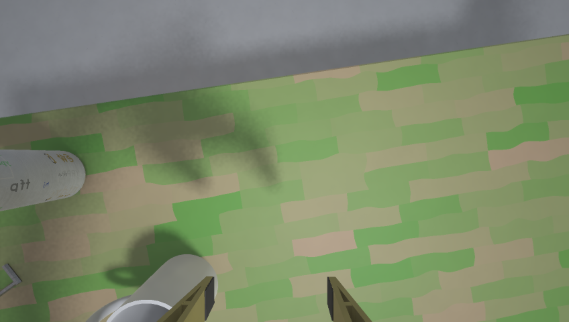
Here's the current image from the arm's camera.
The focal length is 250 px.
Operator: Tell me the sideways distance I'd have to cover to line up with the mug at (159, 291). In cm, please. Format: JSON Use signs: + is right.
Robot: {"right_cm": -9.8}
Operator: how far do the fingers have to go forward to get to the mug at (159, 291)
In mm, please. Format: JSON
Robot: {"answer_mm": 57}
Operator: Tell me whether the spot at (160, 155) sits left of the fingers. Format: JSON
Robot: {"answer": true}
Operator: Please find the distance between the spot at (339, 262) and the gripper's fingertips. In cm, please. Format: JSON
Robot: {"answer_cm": 16.8}
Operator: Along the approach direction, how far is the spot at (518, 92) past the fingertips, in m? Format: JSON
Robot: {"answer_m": 0.155}
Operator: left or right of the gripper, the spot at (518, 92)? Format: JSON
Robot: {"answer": "right"}
